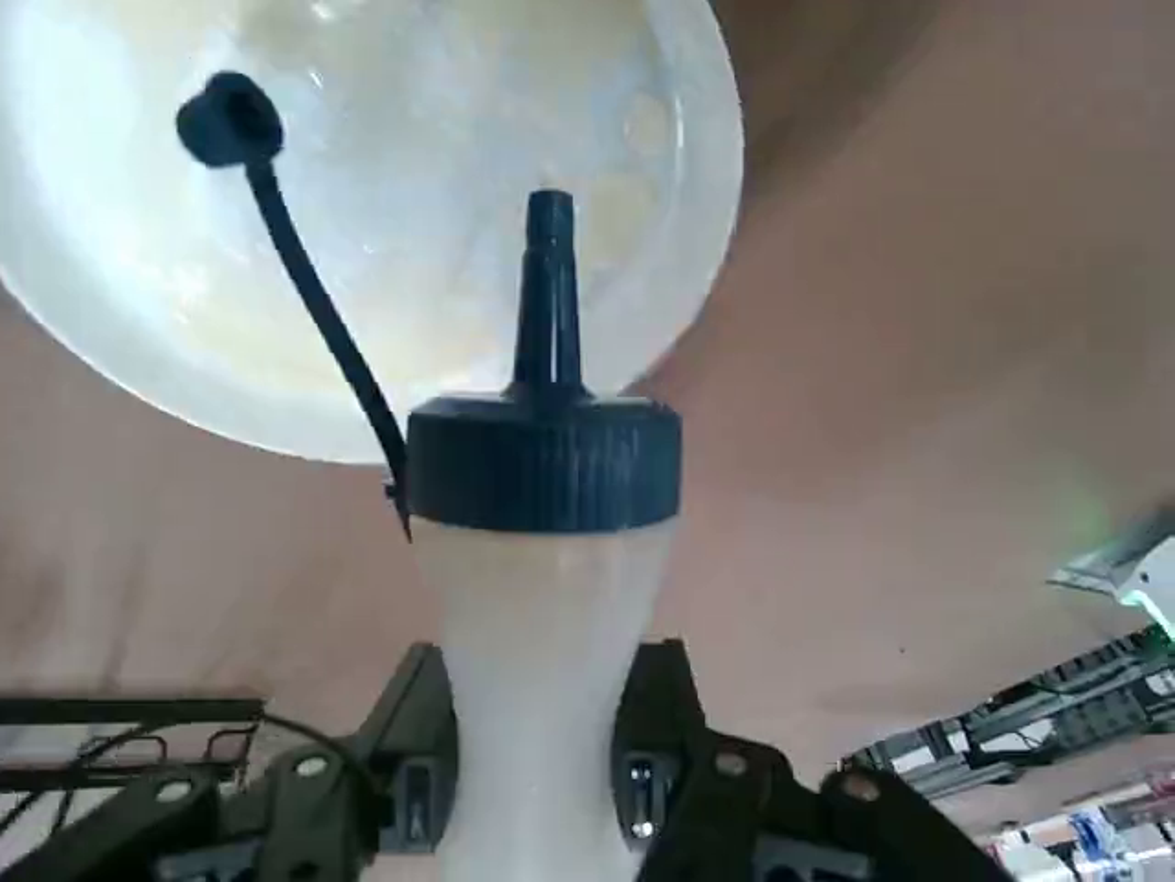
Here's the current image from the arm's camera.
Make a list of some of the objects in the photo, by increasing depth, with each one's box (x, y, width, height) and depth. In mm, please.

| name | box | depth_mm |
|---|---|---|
| white plate | [0, 0, 742, 461] | 177 |
| black metal rack | [0, 695, 264, 97] | 433 |

